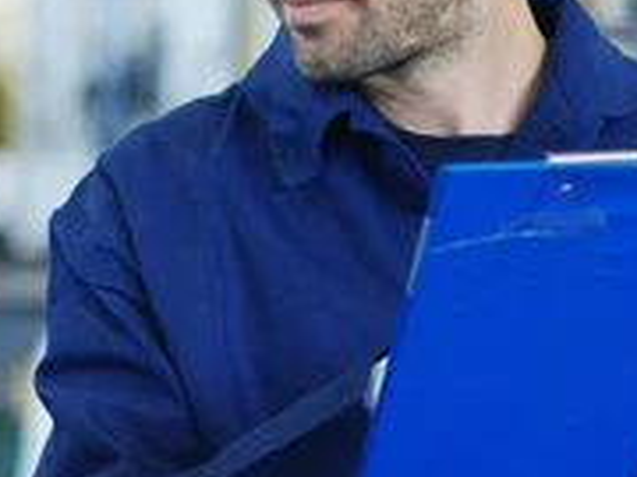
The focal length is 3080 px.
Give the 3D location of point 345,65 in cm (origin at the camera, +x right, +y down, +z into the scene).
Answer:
(2, -11, 203)

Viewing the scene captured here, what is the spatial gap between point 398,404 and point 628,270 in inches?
6.1

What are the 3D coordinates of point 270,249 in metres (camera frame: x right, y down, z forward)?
(-0.03, 0.01, 2.05)

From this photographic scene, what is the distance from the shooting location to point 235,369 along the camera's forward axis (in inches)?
79.7

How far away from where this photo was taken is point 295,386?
2.03 metres

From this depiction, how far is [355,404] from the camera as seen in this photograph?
72.3 inches

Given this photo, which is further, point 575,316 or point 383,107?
point 383,107

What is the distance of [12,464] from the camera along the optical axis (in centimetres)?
754

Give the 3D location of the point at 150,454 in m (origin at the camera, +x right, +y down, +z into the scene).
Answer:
(-0.11, 0.14, 2.00)

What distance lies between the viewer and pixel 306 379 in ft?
6.64

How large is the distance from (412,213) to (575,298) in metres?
0.29

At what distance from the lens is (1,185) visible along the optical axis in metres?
7.65

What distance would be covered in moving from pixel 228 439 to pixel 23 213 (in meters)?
5.55

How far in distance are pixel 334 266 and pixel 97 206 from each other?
0.56 feet

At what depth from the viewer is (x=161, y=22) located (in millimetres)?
7745

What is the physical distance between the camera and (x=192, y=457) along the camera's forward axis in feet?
6.64

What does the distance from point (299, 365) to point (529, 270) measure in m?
0.29

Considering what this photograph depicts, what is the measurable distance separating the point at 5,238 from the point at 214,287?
5.48 m

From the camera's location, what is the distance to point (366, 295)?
2.04 metres
